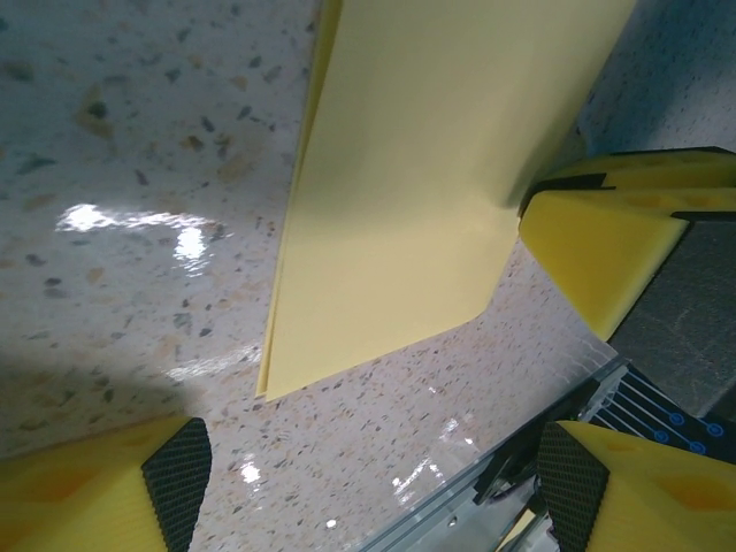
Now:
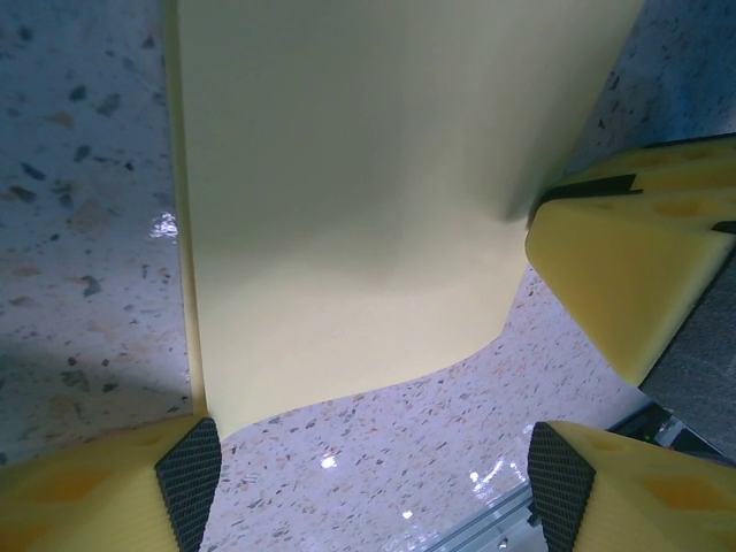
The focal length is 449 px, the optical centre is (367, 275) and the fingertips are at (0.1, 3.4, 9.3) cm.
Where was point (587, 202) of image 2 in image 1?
[572, 194]
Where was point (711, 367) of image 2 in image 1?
[662, 324]
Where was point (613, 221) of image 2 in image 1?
[593, 208]
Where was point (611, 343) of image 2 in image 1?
[586, 304]
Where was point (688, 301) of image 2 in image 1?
[649, 271]
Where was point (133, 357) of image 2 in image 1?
[230, 303]
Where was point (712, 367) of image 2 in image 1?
[663, 324]
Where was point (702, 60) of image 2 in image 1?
[645, 87]
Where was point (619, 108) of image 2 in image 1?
[590, 119]
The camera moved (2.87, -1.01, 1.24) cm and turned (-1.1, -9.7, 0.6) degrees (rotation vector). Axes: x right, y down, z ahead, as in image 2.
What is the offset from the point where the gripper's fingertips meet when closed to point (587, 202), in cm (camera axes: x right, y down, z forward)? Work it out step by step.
Match in image 1: (572, 194)
Lens distortion: small
Without the rotation = (572, 194) rotated by (1.1, 9.7, -0.6) degrees = (673, 174)
Shift in x = 673 - 587 = 86 px
Pixels from centre = 673 - 367 = 306 px
Depth = (focal length * move right - pixels from centre * move ahead) / shift = (449 * 2.87 - 306 * 1.24) / 86 = (1288.63 - 379.44) / 86 = 909.19 / 86 = 10.6 cm
Right of the camera = (x - centre x) * depth / focal length = (587 - 367) * 10.6 / 449 = 5.2 cm
Down from the camera = (y - centre y) * depth / focal length = (202 - 275) * 10.6 / 449 = -1.7 cm
Offset = (right, down, depth) - fingertips = (5.2, -1.7, 10.6) - (0.1, 3.4, 9.3) = (5.1, -5.1, 1.3) cm
Between the fingers? no
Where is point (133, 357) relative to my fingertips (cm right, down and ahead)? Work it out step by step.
Match in image 1: (230, 303)
Lens distortion: small
Without the rotation = (230, 303) rotated by (1.1, 9.7, -0.6) degrees = (310, 294)
Shift in x = 310 - 133 = 177 px
Pixels from centre = 310 - 367 = -57 px
Depth = (focal length * move right - pixels from centre * move ahead) / shift = (449 * 2.87 - (-57) * 1.24) / 177 = (1288.63 - (-70.68)) / 177 = 1359.31 / 177 = 7.7 cm
Right of the camera = (x - centre x) * depth / focal length = (133 - 367) * 7.7 / 449 = -4.0 cm
Down from the camera = (y - centre y) * depth / focal length = (357 - 275) * 7.7 / 449 = 1.4 cm
Offset = (right, down, depth) - fingertips = (-4.0, 1.4, 7.7) - (0.1, 3.4, 9.3) = (-4.1, -2.0, -1.6) cm
Between the fingers? no
